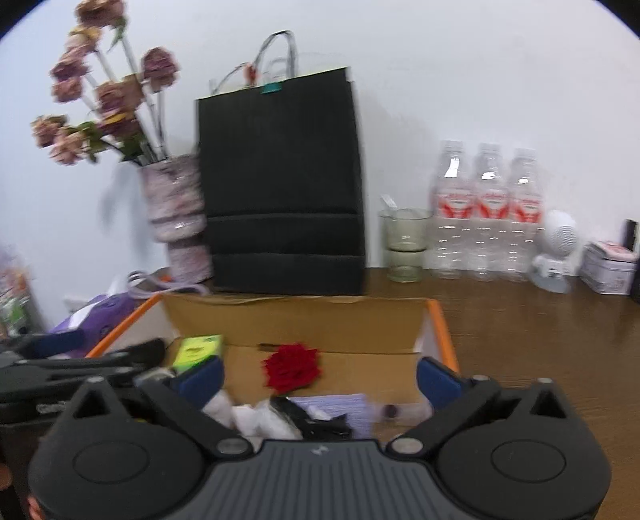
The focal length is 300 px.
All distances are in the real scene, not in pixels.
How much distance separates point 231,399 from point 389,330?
0.580 ft

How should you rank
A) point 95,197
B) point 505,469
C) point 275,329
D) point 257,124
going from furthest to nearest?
point 95,197 > point 257,124 > point 275,329 > point 505,469

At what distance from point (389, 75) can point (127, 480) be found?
532mm

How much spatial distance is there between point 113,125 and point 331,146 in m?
0.333

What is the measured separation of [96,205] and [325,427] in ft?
2.827

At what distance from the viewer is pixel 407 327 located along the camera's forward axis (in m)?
0.297

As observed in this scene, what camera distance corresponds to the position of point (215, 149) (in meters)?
0.398

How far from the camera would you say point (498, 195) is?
38.3 centimetres

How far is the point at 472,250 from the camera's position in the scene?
0.447 meters

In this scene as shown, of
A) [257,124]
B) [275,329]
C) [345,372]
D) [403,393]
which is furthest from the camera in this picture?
[257,124]

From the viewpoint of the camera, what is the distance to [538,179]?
362mm

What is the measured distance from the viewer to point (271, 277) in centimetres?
46.5

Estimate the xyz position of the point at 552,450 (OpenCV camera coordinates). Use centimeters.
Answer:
(5.0, 3.5, 4.2)

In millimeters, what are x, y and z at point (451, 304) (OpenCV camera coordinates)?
(188, 24, 403)

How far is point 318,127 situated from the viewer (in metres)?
0.353

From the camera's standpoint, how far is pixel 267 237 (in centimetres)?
44.2

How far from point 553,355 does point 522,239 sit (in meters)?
0.218

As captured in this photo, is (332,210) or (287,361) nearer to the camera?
(287,361)

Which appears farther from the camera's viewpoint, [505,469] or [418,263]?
[418,263]

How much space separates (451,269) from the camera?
1.548ft

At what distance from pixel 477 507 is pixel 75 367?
16.0 centimetres

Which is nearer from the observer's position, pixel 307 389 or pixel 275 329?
pixel 307 389

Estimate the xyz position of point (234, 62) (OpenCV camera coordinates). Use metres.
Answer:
(-0.162, -0.417, 0.414)
